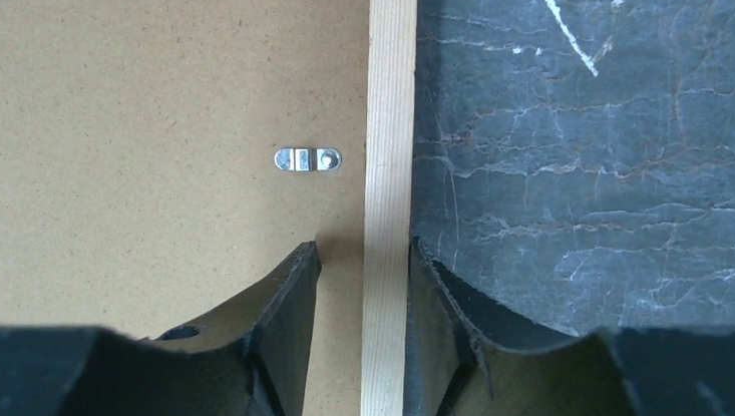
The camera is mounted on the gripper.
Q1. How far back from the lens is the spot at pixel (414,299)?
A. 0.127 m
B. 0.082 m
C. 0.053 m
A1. A. 0.127 m

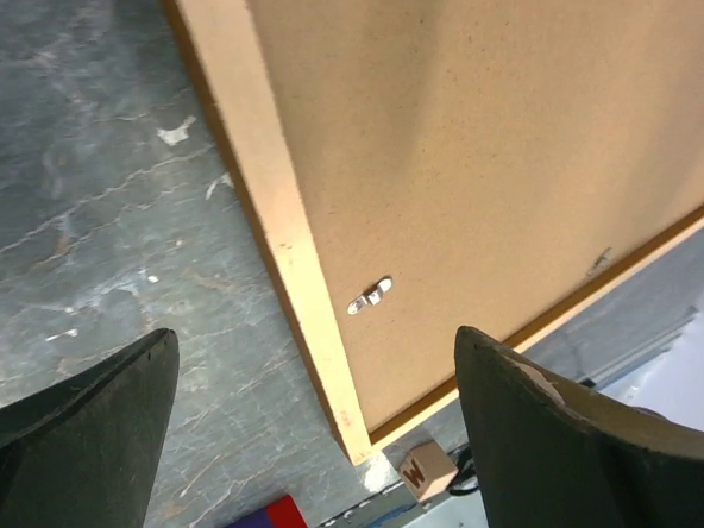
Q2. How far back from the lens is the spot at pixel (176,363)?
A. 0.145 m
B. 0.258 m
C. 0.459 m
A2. A. 0.145 m

